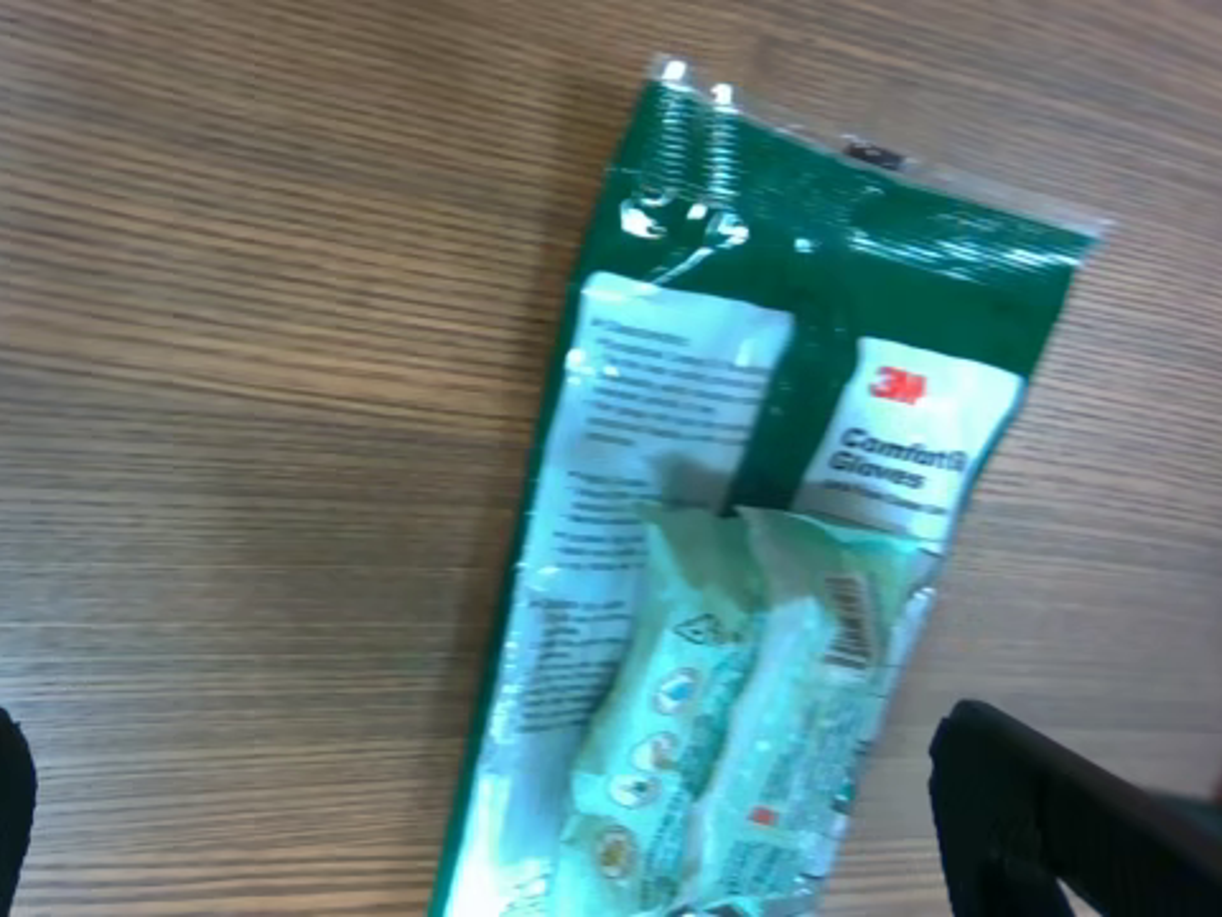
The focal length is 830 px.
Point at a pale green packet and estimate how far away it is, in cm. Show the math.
Pixel: (642, 765)
Endpoints: (602, 705), (723, 736)
Span in pixels = sqrt((723 - 602)**2 + (736 - 705)**2) = 125 px
True span ~ 3.0 cm
Distance from the camera = focal length * true span / span in pixels = 830 * 3.0 / 125 = 19.9 cm
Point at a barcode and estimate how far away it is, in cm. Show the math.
Pixel: (846, 587)
Endpoints: (850, 576), (850, 666)
Span in pixels = 666 - 576 = 90 px
True span ~ 2.1 cm
Distance from the camera = focal length * true span / span in pixels = 830 * 2.1 / 90 = 19.4 cm
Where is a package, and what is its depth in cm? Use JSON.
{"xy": [813, 301], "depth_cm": 19.5}
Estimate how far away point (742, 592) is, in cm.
18.5
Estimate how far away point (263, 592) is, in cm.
19.3
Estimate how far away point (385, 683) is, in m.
0.209
